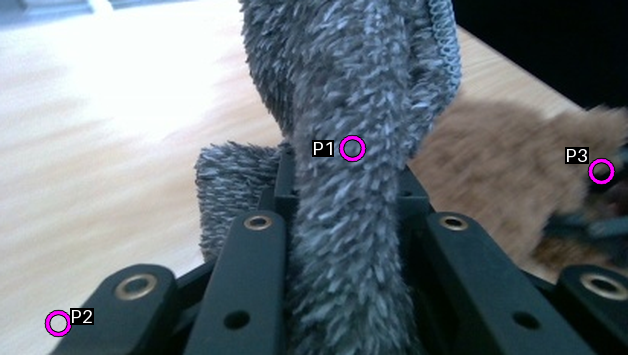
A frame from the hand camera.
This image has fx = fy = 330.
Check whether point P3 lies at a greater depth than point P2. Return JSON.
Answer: {"value": true}
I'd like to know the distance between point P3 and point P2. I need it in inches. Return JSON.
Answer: {"value_in": 14.8}
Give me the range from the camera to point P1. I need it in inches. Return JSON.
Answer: {"value_in": 2.9}
